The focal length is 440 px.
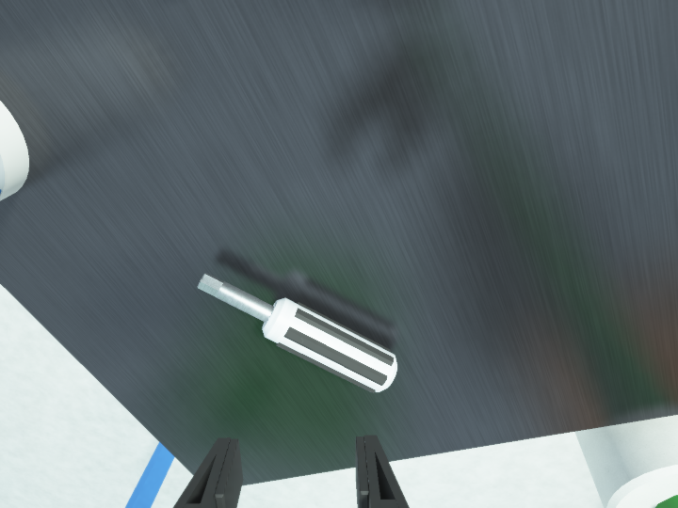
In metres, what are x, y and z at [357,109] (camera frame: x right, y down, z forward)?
(0.007, -0.057, 0.172)

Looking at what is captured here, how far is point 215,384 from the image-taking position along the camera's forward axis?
27.2 centimetres

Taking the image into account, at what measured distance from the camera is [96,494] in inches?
84.13

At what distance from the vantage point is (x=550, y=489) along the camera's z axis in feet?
5.520

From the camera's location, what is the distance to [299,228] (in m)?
0.204

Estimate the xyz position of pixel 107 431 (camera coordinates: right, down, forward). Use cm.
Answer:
(-97.0, 74.5, 183.4)

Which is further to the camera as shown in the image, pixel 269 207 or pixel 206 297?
pixel 206 297

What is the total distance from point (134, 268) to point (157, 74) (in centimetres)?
10.3

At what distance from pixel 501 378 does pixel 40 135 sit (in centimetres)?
25.7

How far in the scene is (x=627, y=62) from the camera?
0.153 m

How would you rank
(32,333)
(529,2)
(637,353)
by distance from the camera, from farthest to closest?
(32,333), (637,353), (529,2)

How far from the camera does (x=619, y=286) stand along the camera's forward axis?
0.201 metres

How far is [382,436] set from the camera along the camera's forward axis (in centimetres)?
27.9

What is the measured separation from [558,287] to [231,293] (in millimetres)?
155

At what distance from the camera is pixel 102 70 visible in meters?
0.176

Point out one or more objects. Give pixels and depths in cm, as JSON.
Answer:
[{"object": "screwdriver", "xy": [314, 337], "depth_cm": 21.3}]

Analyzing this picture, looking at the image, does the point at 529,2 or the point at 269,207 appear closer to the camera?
the point at 529,2

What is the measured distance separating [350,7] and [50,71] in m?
0.126
